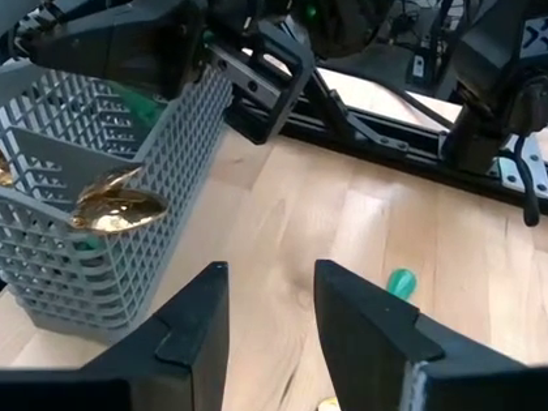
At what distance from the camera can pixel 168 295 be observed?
34.0 cm

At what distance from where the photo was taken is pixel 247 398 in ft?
0.965

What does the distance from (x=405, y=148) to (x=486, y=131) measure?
8.0 cm

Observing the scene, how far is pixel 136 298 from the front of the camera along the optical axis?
0.289 meters

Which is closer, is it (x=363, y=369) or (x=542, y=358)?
(x=363, y=369)

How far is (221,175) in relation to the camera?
456 mm

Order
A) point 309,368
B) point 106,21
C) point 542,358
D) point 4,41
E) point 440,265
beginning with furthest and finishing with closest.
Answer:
point 440,265, point 542,358, point 309,368, point 4,41, point 106,21

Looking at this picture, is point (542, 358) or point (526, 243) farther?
point (526, 243)

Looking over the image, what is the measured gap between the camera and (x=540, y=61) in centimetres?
40.1

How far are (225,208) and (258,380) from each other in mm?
175

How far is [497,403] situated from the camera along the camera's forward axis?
0.045 meters

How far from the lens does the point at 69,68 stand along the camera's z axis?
0.179 m

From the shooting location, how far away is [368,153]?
0.505 metres

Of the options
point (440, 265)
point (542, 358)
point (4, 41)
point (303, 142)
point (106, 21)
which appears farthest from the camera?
point (303, 142)

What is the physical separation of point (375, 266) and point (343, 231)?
0.047 meters

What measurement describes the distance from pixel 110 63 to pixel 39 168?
11.1cm

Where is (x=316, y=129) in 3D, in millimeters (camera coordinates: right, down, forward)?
(48, -88, 509)

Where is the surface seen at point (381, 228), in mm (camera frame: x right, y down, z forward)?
(106, 24, 436)

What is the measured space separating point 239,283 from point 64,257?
16.3 centimetres

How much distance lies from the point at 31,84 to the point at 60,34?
0.116m

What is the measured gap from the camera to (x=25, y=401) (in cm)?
3.2

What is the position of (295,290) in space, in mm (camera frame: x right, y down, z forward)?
(17, 72, 366)
